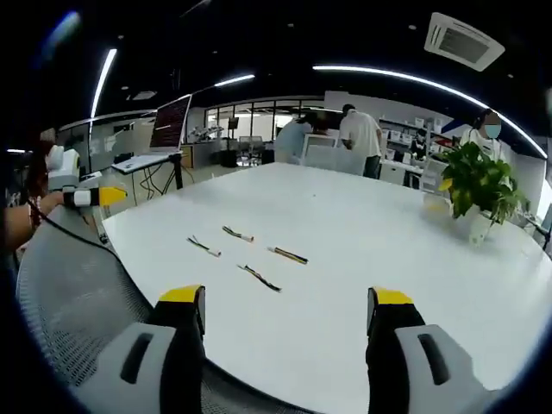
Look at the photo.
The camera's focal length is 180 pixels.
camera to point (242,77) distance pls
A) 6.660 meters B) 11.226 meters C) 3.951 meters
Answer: C
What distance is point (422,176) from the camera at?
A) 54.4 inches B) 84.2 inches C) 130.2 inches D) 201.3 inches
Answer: B
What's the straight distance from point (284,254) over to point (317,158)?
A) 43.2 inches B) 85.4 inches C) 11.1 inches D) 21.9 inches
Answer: A
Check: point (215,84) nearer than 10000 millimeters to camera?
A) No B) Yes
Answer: B
